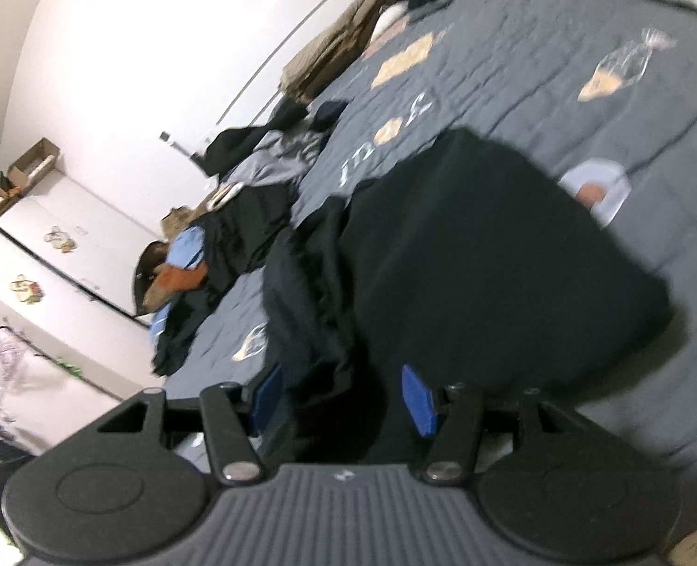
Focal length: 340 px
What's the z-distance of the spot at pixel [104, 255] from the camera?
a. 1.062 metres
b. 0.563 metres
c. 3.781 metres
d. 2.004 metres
d. 2.004 metres
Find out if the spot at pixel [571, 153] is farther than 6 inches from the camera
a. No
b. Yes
b. Yes
